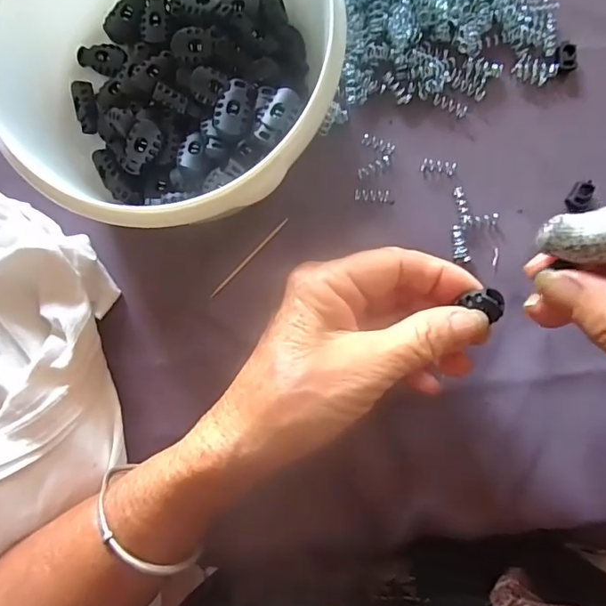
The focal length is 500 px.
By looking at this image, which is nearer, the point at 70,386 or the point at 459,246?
the point at 70,386

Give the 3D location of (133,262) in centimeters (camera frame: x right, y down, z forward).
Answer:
(-9.9, -2.3, 27.7)

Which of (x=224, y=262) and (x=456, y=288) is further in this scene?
(x=224, y=262)

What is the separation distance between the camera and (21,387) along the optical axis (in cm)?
24.2

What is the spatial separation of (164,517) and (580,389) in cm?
21.8

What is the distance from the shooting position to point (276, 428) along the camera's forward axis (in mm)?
197

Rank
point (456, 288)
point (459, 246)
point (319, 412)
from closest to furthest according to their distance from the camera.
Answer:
point (319, 412) < point (456, 288) < point (459, 246)

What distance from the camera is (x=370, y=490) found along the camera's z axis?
0.865 feet

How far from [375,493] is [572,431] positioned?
0.359 ft

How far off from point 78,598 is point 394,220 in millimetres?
243

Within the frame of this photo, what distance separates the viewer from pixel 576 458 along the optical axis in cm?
27.7

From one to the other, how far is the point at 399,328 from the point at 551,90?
0.567 ft

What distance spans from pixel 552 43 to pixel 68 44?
0.26 meters

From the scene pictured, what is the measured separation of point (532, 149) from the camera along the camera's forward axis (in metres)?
0.28

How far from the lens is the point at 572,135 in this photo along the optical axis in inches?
10.97

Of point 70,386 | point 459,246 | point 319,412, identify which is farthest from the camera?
point 459,246

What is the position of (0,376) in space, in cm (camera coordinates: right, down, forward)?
(-16.0, 3.9, 24.9)

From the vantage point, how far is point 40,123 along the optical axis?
9.40 inches

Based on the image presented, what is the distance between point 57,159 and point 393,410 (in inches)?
8.49

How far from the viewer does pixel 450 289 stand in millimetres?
225

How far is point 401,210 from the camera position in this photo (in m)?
0.28

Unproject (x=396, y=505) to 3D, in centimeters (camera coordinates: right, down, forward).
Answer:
(4.8, 10.6, 26.7)

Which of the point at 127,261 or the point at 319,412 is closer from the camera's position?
the point at 319,412
